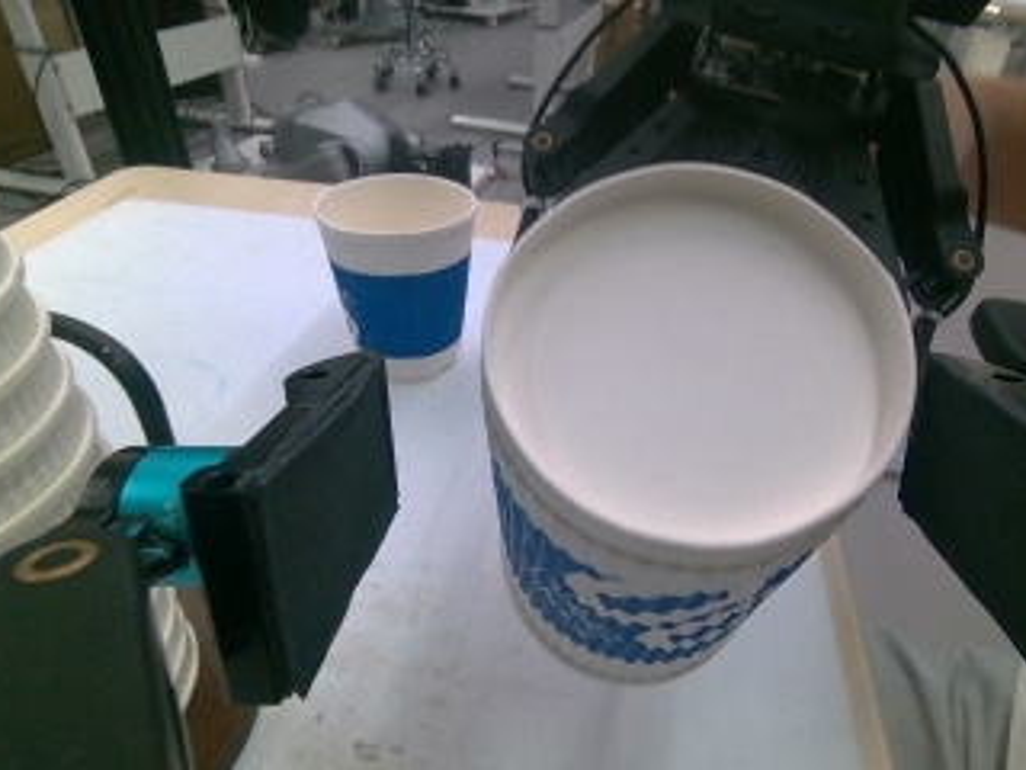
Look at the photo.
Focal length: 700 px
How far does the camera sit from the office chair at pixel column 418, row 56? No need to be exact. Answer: 130 inches.
